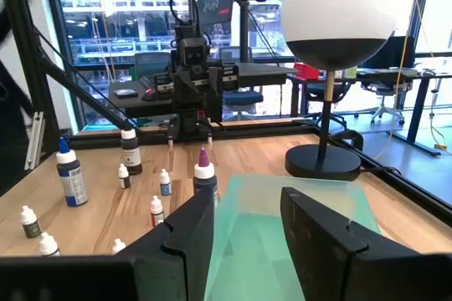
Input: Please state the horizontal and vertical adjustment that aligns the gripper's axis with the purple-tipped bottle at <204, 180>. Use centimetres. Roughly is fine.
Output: 4 centimetres left / 11 centimetres down
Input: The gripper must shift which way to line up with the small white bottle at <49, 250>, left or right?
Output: Left
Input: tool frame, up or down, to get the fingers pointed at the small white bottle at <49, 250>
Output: Down
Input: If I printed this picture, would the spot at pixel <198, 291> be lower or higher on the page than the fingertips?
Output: Lower
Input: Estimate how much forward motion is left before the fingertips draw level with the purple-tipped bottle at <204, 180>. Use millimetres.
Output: Roughly 236 millimetres
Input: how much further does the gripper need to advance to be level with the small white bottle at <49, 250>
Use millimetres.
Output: Roughly 167 millimetres
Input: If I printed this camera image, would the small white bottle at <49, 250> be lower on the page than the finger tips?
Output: Yes
